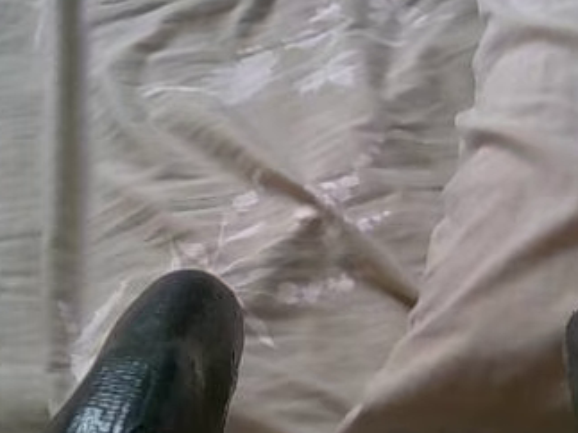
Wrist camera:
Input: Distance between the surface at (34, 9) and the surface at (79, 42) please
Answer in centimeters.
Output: Approx. 6.9 cm.
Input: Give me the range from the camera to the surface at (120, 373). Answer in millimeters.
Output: Approx. 71 mm.
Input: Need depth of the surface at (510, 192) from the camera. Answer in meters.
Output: Approx. 0.330 m.
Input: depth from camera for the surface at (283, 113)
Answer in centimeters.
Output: Approx. 53.1 cm.
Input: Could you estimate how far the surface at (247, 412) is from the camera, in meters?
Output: Approx. 0.385 m.
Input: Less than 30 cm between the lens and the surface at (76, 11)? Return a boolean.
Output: False
